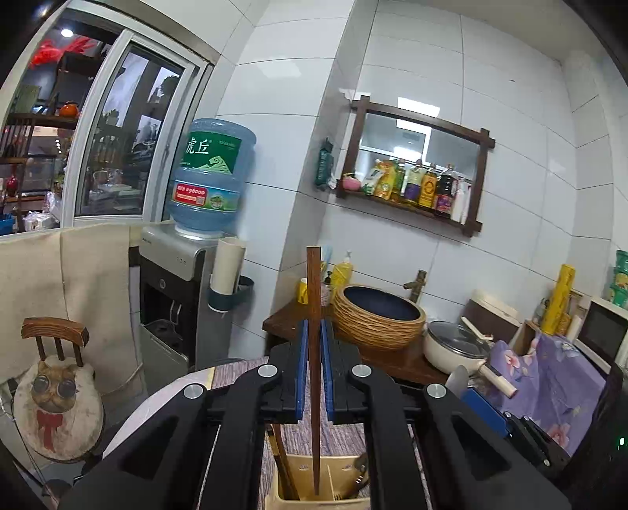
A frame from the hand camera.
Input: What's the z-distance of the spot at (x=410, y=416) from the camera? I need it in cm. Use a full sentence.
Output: The depth of the spot at (x=410, y=416) is 6 cm.
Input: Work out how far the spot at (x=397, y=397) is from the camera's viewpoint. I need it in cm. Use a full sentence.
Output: In camera coordinates, the spot at (x=397, y=397) has a depth of 6 cm.
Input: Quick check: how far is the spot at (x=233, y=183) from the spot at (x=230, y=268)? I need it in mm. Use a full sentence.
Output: Measured in 3D, the distance from the spot at (x=233, y=183) to the spot at (x=230, y=268) is 281 mm.
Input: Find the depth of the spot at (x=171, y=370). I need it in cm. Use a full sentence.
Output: From where the picture was taken, the spot at (x=171, y=370) is about 76 cm away.
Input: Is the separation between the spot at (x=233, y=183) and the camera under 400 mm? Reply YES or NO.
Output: NO
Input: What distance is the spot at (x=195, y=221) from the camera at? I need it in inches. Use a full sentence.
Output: The camera is separated from the spot at (x=195, y=221) by 28 in.
